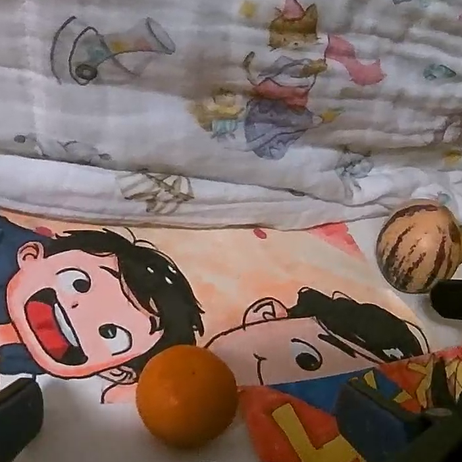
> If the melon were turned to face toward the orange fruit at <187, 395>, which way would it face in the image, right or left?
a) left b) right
a
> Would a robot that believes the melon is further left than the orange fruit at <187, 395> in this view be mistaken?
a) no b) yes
b
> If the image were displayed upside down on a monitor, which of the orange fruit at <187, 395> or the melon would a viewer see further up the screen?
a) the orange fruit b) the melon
a
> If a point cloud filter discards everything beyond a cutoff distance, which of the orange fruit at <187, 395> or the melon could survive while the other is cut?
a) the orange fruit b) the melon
a
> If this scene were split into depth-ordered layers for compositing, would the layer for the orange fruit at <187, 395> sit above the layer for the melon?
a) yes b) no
a
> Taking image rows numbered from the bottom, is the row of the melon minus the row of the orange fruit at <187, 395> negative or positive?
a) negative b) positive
b
